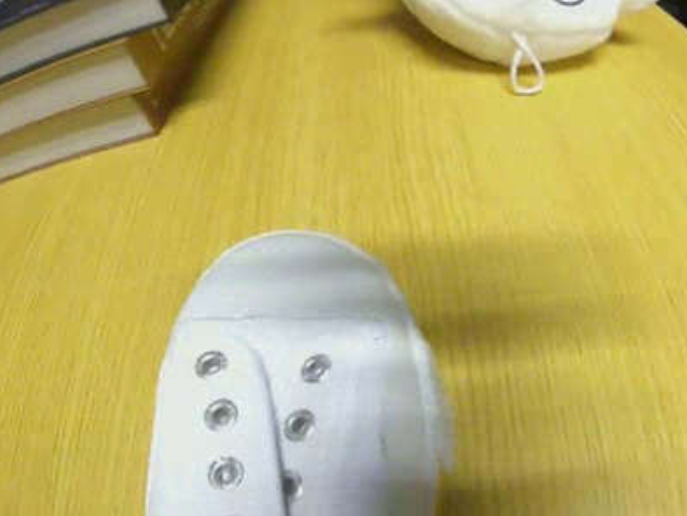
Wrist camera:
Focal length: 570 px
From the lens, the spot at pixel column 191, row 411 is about 142 millimeters away.
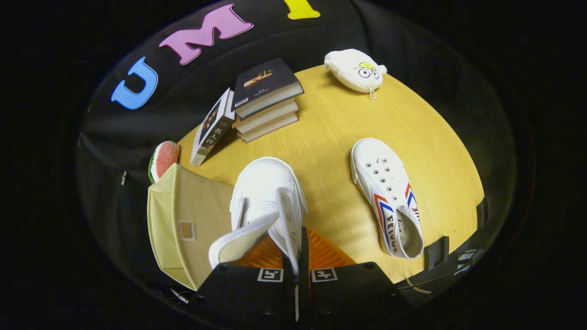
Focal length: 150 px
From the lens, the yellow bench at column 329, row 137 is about 325 millimeters away.
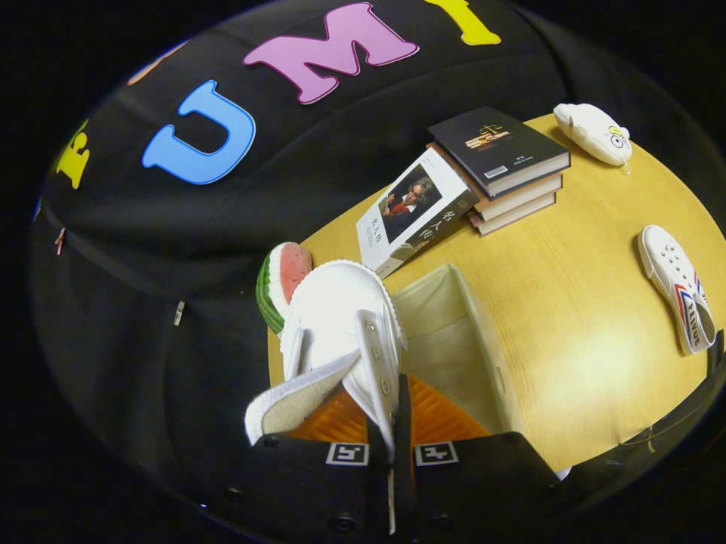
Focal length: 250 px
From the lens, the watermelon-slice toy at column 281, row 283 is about 492 millimeters away.
